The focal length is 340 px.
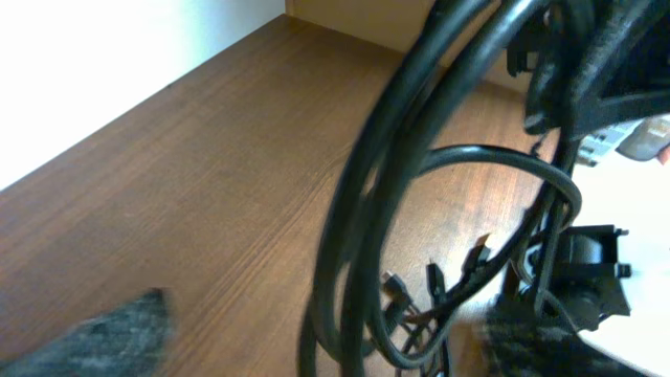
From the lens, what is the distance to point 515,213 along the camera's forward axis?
0.572 m

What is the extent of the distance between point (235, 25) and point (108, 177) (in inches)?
19.15

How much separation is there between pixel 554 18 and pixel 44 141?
0.708 m

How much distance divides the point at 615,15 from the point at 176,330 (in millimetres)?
475

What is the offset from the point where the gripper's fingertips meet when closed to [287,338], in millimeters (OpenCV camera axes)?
(-59, 150, 322)

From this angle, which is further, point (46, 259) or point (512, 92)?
point (512, 92)

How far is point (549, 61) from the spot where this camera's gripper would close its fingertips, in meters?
0.094

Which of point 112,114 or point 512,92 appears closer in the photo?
point 112,114

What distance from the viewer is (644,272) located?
0.294 meters

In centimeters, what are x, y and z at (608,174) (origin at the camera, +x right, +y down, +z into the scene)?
(52.1, -2.8, 64.2)

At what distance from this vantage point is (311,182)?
1.900 feet

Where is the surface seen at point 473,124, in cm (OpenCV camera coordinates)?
(29.1, -13.7, 71.6)

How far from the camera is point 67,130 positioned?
0.576 metres

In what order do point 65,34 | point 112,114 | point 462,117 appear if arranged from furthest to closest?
point 462,117 > point 112,114 > point 65,34

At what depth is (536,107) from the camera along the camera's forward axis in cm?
9.9

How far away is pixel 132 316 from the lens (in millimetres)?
76

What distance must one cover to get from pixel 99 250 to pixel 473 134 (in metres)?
0.682

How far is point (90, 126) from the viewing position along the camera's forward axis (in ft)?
1.999

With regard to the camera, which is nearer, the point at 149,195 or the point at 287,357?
the point at 287,357

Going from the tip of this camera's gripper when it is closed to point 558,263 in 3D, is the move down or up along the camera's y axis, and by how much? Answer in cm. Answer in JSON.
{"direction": "down", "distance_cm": 4.0}

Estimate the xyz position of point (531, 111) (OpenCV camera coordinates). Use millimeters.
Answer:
(58, -23, 101)

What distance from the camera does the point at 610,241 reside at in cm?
32.6

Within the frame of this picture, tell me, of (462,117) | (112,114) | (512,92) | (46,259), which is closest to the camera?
(46,259)

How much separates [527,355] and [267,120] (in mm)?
645

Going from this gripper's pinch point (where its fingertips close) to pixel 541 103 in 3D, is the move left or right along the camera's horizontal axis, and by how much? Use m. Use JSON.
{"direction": "right", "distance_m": 0.061}

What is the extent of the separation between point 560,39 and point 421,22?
81.9 centimetres

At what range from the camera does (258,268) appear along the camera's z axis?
1.551ft
